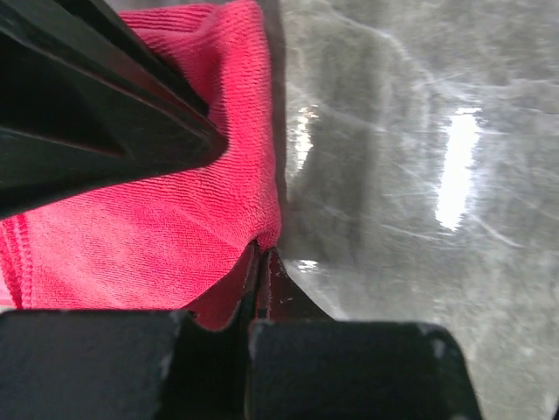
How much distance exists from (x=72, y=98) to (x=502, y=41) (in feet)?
0.40

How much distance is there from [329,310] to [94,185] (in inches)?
4.36

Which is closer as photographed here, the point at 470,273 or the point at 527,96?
the point at 527,96

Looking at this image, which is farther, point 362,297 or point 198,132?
point 362,297

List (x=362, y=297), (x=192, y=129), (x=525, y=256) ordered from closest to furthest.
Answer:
(x=192, y=129) < (x=525, y=256) < (x=362, y=297)

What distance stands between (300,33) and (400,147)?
0.05 meters

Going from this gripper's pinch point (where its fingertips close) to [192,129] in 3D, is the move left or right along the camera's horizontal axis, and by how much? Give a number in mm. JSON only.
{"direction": "left", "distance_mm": 20}

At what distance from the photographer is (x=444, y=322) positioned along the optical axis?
0.14 meters

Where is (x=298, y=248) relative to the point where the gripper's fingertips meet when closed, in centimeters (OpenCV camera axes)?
(1.5, -0.2, 0.2)

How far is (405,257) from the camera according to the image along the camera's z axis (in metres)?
0.14

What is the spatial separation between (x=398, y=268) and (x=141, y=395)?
128 mm

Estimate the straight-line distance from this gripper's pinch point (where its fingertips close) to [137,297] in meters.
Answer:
0.07

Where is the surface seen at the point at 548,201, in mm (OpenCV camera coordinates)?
(93, -4, 117)

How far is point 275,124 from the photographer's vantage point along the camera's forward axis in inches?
5.23

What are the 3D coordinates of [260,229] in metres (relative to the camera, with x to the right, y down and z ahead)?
(-0.007, 0.007, 0.137)

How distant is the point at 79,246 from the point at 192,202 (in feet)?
0.25

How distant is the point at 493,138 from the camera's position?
0.11 meters

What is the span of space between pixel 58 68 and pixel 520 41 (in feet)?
0.41

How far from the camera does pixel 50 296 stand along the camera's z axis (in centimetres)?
18.9

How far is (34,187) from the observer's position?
0.305ft

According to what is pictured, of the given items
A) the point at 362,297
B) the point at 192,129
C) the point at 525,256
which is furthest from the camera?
the point at 362,297

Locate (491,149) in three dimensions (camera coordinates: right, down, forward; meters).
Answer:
(0.073, -0.021, 0.116)

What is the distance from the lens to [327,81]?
12.2 cm

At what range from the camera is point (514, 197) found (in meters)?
0.12

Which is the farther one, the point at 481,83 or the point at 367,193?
the point at 367,193

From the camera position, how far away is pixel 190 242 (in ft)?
0.50

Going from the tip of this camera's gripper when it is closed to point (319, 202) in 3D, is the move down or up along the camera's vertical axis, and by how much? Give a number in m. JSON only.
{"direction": "up", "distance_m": 0.022}
